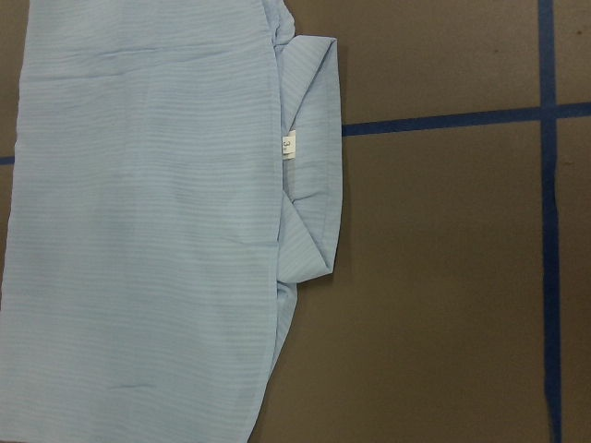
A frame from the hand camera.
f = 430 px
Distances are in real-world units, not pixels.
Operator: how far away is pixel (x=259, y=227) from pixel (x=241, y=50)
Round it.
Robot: 17 cm
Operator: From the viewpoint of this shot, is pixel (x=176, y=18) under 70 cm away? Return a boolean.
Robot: True
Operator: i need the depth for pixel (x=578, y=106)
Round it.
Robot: 30 cm
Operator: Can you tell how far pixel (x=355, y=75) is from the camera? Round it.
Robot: 36 cm
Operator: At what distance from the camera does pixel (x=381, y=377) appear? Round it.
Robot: 32 cm
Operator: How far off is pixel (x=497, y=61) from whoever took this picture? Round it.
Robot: 32 cm
